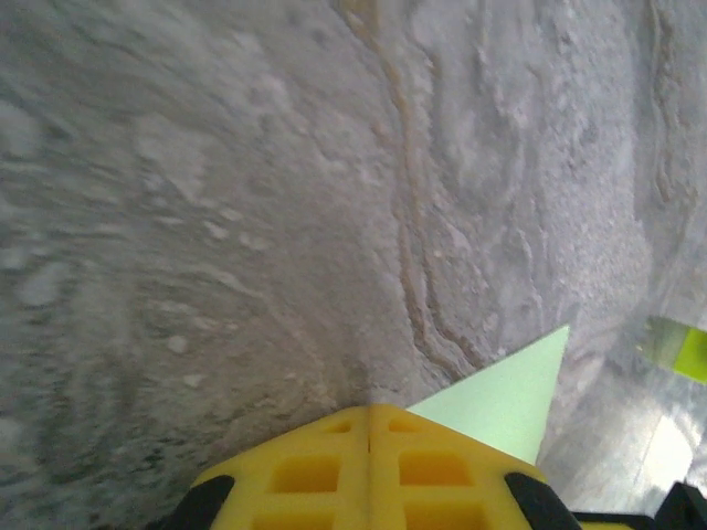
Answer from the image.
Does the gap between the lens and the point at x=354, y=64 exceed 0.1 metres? No
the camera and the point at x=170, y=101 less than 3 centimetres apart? No
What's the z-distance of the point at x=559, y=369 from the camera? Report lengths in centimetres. 15.7 centimetres
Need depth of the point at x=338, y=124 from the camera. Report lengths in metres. 0.067 metres
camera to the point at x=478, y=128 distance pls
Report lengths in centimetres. 8.8 centimetres
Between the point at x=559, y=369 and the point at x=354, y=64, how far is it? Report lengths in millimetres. 136 millimetres
